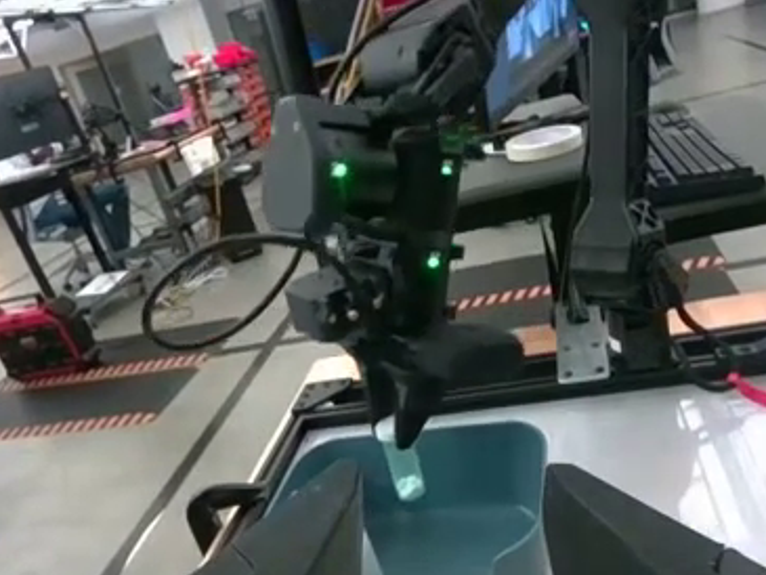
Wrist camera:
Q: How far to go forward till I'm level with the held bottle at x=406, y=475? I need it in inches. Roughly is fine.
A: approx. 14 inches
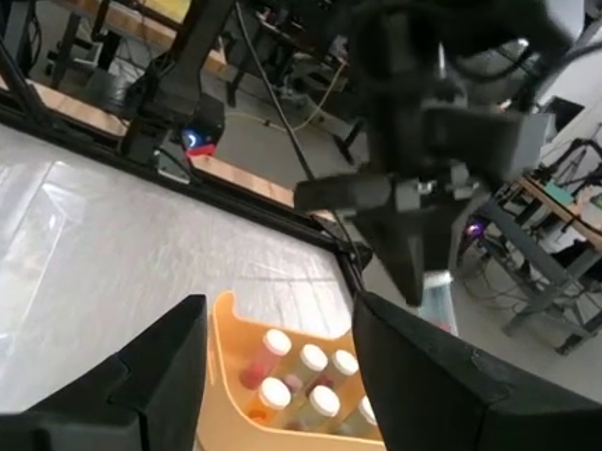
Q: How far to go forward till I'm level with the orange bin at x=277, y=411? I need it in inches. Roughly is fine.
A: approx. 8 inches
